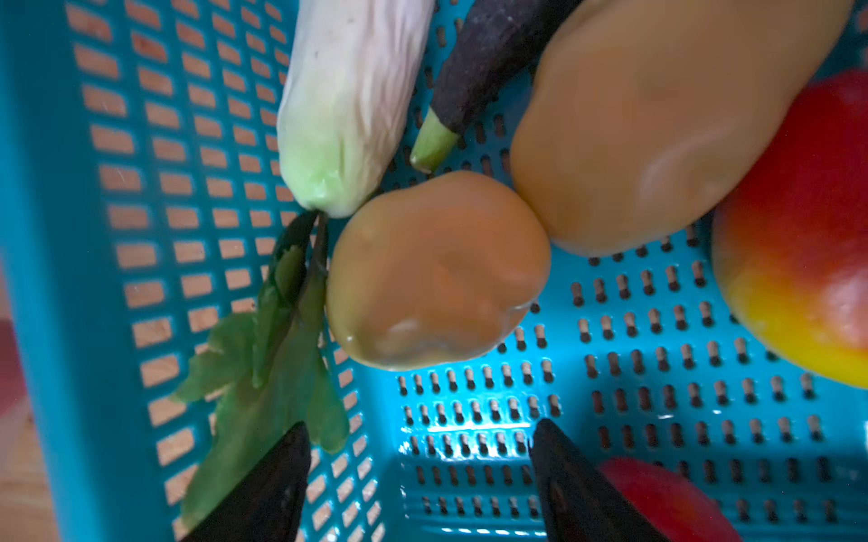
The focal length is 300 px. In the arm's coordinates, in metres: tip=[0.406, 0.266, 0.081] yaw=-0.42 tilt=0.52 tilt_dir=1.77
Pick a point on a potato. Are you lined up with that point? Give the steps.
Potato: at (437, 272)
Going straight down, the gripper lands at: (458, 363)
Error right in the picture ≈ 0.002 m
Error up in the picture ≈ 0.047 m
Picture right, in the arm's axes = (cos(yaw), sin(yaw)) = (cos(-0.42), sin(-0.42)) = (0.913, -0.408)
Picture up, in the arm's axes = (-sin(yaw), cos(yaw)) = (0.408, 0.913)
Move = error right × picture right + error up × picture up = 0.002 × (0.913, -0.408) + 0.047 × (0.408, 0.913) = (0.021, 0.042) m
Target = tip + move = (0.406, 0.266) + (0.021, 0.042) = (0.427, 0.308) m
Length of the move = √(0.021² + 0.042²) = 0.047 m
Lined up (within 0.02 m)? 0.047 ≥ 0.02, so no
